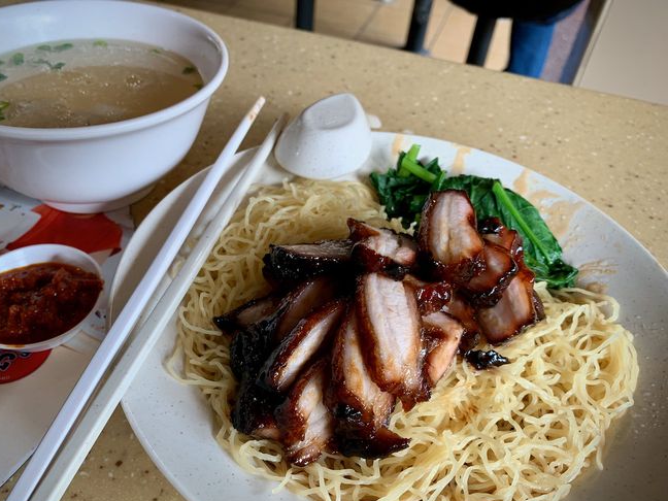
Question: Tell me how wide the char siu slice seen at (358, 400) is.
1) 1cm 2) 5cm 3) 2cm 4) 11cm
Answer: 3

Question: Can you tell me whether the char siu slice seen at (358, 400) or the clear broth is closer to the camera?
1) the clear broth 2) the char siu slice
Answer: 2

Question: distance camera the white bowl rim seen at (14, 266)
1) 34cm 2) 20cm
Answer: 1

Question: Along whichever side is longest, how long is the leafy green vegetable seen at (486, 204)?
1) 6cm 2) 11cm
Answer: 2

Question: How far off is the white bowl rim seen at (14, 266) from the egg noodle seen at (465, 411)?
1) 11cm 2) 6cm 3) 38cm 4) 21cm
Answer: 4

